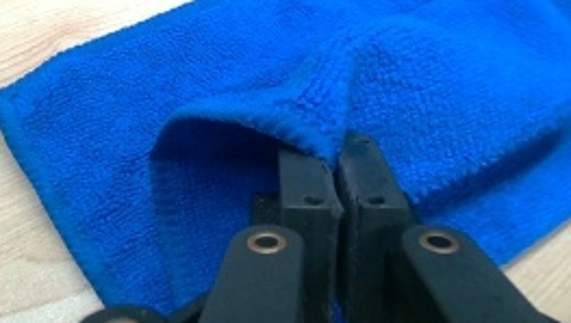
Let me know the depth of the spot at 127,72. (in inches) No need to be exact. Number only.
6
Measure how much further back the spot at 61,159 is relative to the spot at 391,178. (in inches) No need to be exact. Number only.
2
What is the range offset of the spot at 55,24 behind the spot at 202,254 (inches)? No need to be exact. Number only.
2
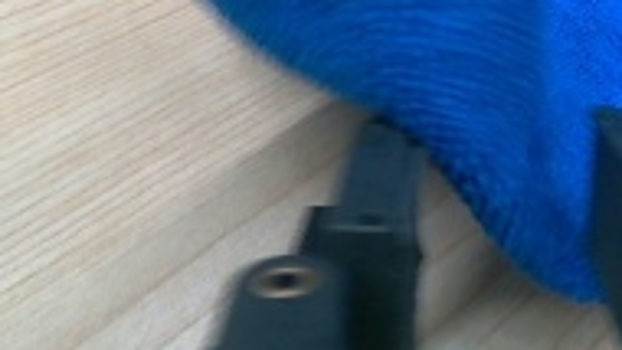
Let me know the depth of the spot at 538,325. (in inches) No need to be exact. Number only.
5
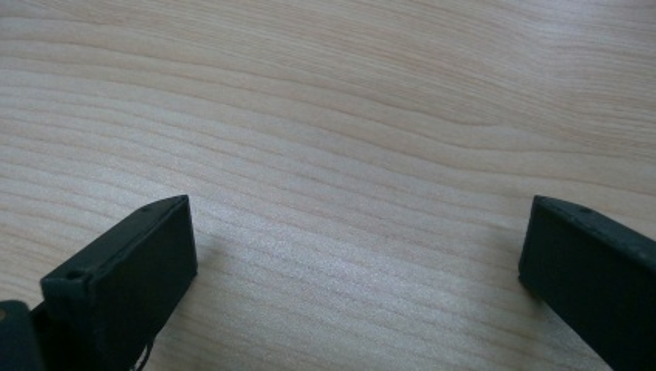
Let me know the depth of the spot at 251,37. (in inches) No need to be exact. Number only.
5
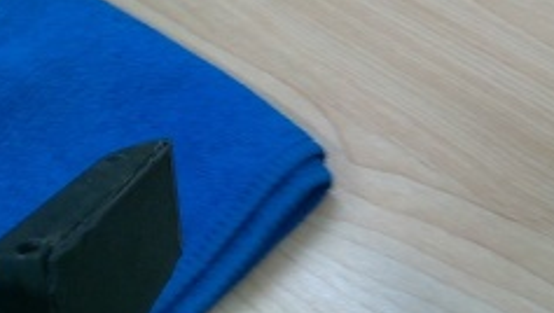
Let me know the depth of the spot at 515,31. (in inches) No need to be exact. Number only.
8
